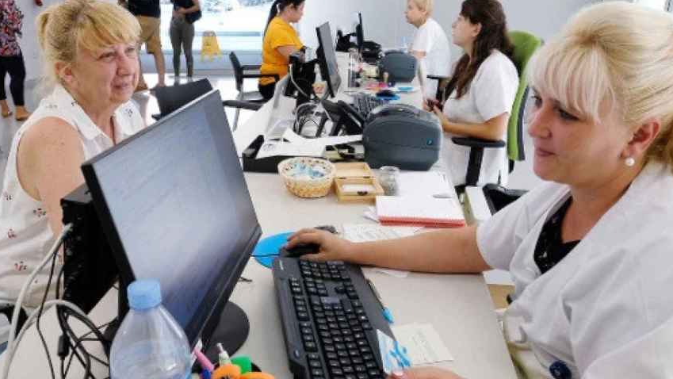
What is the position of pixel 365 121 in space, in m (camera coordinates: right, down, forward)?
(0.12, -0.29, 2.27)

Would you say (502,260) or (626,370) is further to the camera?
(502,260)

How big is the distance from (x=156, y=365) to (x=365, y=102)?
2.50m

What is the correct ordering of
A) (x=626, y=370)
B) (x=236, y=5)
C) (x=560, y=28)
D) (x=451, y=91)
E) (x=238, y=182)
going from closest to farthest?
1. (x=626, y=370)
2. (x=560, y=28)
3. (x=238, y=182)
4. (x=451, y=91)
5. (x=236, y=5)

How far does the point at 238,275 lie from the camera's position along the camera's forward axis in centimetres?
105

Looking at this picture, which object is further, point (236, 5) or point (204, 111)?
point (236, 5)

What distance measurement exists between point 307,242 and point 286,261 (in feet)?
0.29

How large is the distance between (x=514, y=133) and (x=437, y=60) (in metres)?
2.47

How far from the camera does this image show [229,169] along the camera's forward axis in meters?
1.11

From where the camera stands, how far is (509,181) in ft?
13.5

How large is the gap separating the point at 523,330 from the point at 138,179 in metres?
0.80

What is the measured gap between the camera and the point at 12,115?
564 centimetres

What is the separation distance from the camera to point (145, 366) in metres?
0.70

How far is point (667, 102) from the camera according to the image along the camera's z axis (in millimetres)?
881

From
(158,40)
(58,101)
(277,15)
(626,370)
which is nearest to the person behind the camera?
(626,370)

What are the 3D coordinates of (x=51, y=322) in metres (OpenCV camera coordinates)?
(-0.57, 0.27, 1.09)

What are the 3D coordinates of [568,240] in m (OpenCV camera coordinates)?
(0.47, 0.10, 1.10)

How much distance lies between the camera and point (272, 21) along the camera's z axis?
4.69m

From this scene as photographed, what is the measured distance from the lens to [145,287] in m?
0.63

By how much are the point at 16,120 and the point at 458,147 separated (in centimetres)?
461

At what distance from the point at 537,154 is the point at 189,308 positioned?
2.24 feet

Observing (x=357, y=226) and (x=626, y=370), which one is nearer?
(x=626, y=370)

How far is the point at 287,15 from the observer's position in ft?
15.3
